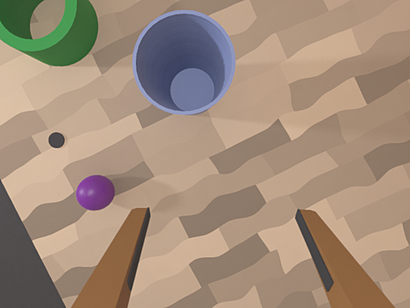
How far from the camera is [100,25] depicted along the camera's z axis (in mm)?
297

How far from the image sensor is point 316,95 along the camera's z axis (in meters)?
0.29

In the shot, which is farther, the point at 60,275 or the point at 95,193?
the point at 60,275

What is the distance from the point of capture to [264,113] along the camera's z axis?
0.30 meters

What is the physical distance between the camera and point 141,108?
11.78 inches

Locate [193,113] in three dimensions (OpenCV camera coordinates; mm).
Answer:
(-10, -34, 198)

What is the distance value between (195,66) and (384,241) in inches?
12.85

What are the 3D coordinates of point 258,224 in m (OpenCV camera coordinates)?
(0.069, 0.090, 0.301)

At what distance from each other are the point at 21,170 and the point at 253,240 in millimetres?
314

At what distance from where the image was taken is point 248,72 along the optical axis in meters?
0.29

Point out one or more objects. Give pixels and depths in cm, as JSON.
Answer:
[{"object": "cup", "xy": [184, 62], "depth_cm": 27.6}, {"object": "ball", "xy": [95, 192], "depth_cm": 26.3}, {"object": "coin", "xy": [56, 140], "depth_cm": 30.1}]

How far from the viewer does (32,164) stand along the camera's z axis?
0.30 metres

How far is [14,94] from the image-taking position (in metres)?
0.30

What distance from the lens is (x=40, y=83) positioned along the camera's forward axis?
0.30 meters

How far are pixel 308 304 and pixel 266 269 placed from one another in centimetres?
7.2

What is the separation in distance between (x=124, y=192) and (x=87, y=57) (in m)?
0.18

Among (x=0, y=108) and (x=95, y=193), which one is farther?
(x=0, y=108)
